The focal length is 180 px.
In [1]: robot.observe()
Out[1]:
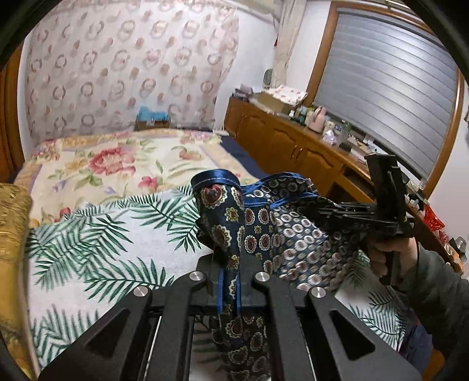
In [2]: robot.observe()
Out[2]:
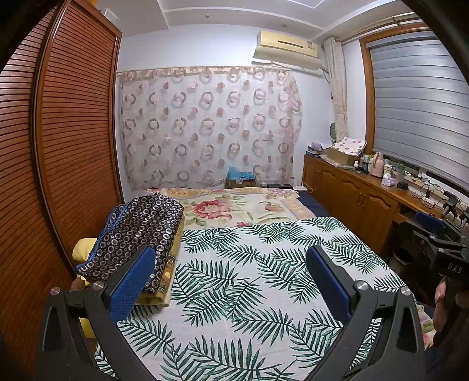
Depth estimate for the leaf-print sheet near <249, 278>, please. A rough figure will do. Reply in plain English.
From the lens, the leaf-print sheet near <249, 278> is about 34 cm away.
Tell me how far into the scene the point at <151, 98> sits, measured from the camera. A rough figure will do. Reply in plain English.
The point at <151, 98> lies at roughly 173 cm from the camera.
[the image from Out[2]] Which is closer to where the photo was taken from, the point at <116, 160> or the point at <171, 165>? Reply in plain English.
Of the point at <171, 165> and the point at <116, 160>, the one nearer the lens is the point at <116, 160>.
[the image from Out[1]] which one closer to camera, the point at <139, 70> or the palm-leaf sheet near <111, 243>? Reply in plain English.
When the point at <139, 70> and the palm-leaf sheet near <111, 243> are compared by distance to the camera, the closer is the palm-leaf sheet near <111, 243>.
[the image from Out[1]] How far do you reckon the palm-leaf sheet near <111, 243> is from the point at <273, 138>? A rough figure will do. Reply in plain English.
In the real scene, the palm-leaf sheet near <111, 243> and the point at <273, 138> are separated by 152 cm, point to point.
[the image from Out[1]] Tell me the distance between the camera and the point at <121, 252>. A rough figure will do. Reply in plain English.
Relative to the camera, the point at <121, 252> sits at a depth of 18 cm.
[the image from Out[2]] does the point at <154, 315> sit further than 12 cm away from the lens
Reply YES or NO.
YES.
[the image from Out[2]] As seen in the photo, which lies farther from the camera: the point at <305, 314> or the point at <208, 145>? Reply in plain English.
When the point at <305, 314> and the point at <208, 145> are compared by camera distance, the farther is the point at <208, 145>.
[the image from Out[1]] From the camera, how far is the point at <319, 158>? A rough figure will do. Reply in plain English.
Looking through the camera, the point at <319, 158> is about 118 cm away.
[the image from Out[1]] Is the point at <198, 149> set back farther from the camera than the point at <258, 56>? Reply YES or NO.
NO.
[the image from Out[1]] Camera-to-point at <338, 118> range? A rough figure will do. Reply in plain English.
The depth of the point at <338, 118> is 134 cm.
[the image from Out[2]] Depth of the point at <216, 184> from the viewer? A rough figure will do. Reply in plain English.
Measured from the camera, the point at <216, 184> is 218 cm away.
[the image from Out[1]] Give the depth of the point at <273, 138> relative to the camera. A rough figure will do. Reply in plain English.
Measured from the camera, the point at <273, 138> is 149 cm away.
